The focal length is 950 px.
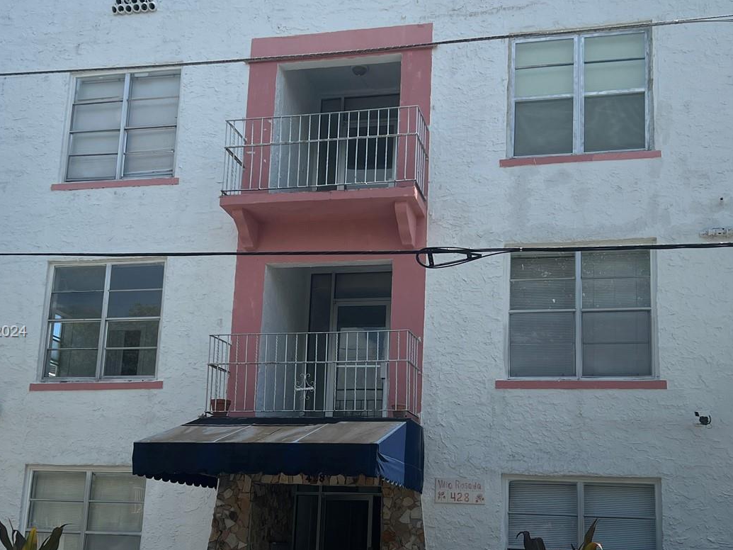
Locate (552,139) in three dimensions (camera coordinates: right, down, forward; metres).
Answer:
(2.49, -1.81, 12.94)

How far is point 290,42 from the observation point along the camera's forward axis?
46.2ft

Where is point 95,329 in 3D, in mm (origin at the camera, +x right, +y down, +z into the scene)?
(-3940, 802, 13861)

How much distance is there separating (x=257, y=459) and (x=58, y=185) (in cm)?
644

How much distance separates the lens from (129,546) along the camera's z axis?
42.2ft

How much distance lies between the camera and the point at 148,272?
1388 cm

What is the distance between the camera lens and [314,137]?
49.3 feet

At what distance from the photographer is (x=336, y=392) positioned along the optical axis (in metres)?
13.3

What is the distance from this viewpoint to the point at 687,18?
12.7 m

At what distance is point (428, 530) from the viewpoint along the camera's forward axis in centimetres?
1169

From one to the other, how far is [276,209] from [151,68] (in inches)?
136

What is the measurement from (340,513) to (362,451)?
4.05m

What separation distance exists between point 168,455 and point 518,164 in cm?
593

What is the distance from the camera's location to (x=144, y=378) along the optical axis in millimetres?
13328

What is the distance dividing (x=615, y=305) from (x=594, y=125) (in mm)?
2487

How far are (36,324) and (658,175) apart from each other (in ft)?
29.4

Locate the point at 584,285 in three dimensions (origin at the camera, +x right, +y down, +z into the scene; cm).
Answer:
(282, 14, 1233)

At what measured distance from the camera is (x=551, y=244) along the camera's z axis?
1244 centimetres
